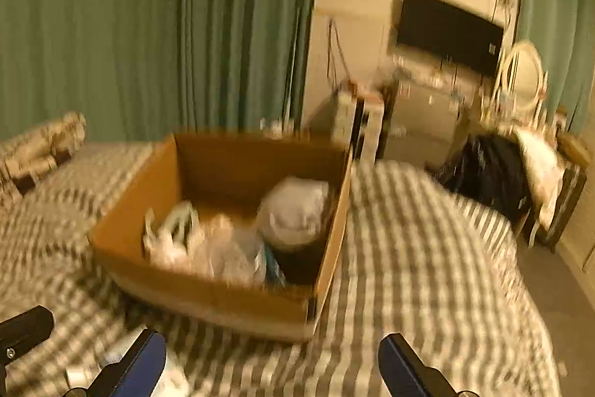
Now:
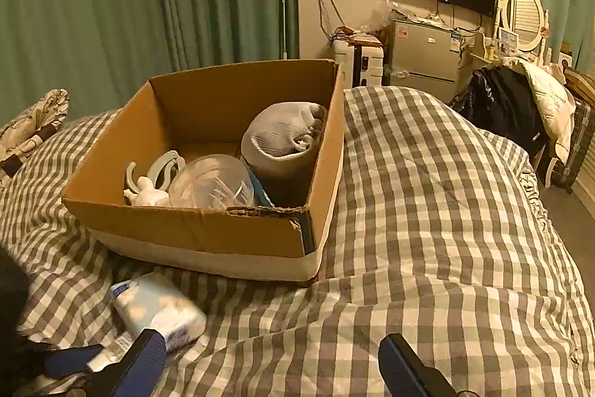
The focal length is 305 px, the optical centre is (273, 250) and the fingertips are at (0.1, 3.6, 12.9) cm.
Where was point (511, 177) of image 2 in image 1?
[487, 259]
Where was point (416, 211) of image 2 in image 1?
[401, 288]
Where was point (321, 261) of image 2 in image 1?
[317, 325]
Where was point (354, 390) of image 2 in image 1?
out of view
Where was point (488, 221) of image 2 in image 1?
[461, 300]
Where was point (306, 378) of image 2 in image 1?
out of view
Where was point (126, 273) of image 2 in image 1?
[138, 315]
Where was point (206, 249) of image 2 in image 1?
[218, 309]
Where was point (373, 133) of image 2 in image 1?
[370, 210]
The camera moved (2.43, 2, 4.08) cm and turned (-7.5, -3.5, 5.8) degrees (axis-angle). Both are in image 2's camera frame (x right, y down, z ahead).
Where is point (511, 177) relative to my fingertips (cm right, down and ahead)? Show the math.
Same point in image 1: (487, 259)
Lens distortion: too large to triangulate
Estimated depth ≈ 21.4 cm
Right of the camera ≈ 22.2 cm
Down from the camera ≈ -6.8 cm
Offset = (right, down, depth) - fingertips = (22.2, -6.8, 21.4) - (0.1, 3.6, 12.9) = (22.1, -10.4, 8.5) cm
Between the fingers? no
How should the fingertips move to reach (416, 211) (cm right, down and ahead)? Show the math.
Same point in image 1: (401, 288)
Lens distortion: too large to triangulate
Estimated depth ≈ 23.4 cm
Right of the camera ≈ 12.0 cm
Down from the camera ≈ -3.3 cm
Offset = (right, down, depth) - fingertips = (12.0, -3.3, 23.4) - (0.1, 3.6, 12.9) = (11.9, -6.9, 10.5) cm
Between the fingers? no
